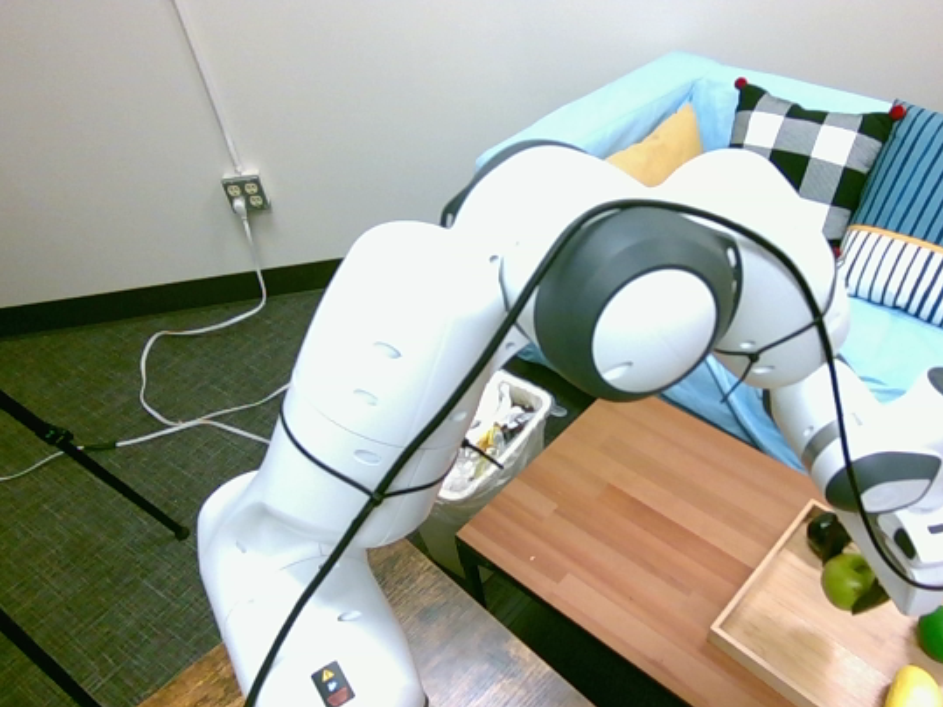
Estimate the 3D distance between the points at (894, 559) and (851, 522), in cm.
7.8
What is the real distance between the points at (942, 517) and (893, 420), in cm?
15.1
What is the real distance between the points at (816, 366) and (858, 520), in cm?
38.2
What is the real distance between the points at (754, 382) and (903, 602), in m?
0.39
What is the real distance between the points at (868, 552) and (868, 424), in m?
0.22
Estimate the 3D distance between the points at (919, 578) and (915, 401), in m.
0.19
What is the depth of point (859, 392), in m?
0.67
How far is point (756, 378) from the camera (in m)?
0.51
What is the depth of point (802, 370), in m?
0.49
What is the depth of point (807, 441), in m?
0.67
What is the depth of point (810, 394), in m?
0.68
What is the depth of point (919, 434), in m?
0.63
